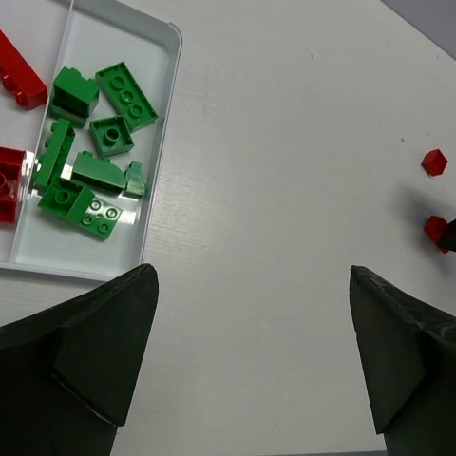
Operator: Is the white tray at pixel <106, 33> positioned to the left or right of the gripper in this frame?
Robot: Left, no doubt.
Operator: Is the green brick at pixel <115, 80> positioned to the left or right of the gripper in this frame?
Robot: Left, no doubt.
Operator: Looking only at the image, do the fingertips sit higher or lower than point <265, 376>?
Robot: The fingertips are higher in the image.
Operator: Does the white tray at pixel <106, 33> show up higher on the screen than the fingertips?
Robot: Yes.
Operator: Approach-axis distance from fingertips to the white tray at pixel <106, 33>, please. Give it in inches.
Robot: About 12.6 in.
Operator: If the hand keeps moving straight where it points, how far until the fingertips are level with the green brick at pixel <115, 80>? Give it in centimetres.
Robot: 27.7 cm or so.
